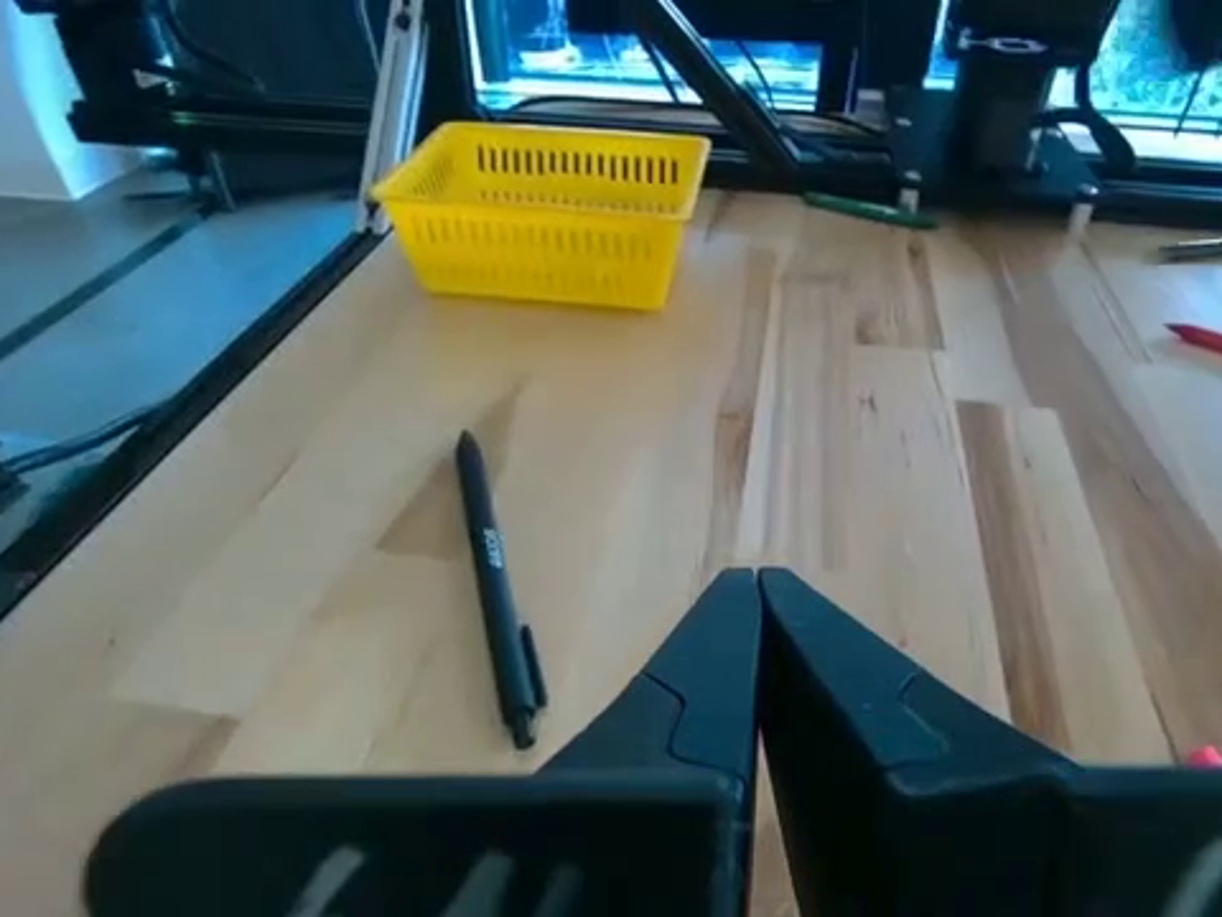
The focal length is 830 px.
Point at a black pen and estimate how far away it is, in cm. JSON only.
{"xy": [520, 683], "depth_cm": 23.8}
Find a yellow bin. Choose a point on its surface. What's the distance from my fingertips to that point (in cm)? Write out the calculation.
Where the fingertips would meet: pixel (766, 600), depth ~ 10.9 cm
Yellow bin: pixel (535, 212), depth ~ 38.4 cm
Ahead = object depth - fingertip depth = 38.4 - 10.9 = 27.5 cm
Right of the fingertips ~ -8.0 cm
Down from the fingertips ~ -13.3 cm
Straight-line distance = sqrt(ahead**2 + right**2 + down**2) = sqrt(27.5**2 + (-8.0)**2 + (-13.3)**2) = 31.6 cm
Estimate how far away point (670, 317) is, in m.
0.42
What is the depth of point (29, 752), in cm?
22.5
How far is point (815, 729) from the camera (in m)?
0.07
